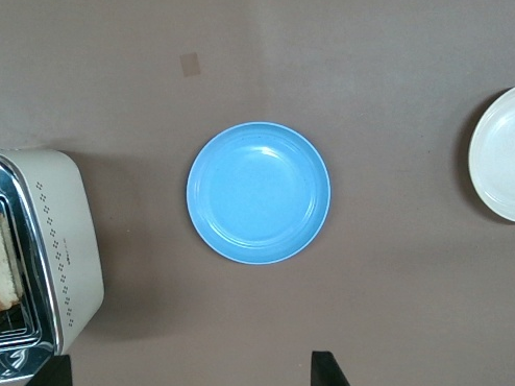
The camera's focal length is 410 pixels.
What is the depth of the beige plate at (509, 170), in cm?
57.1
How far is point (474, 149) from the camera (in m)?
0.562
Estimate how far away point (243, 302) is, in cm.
60.8
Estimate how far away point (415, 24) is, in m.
0.550
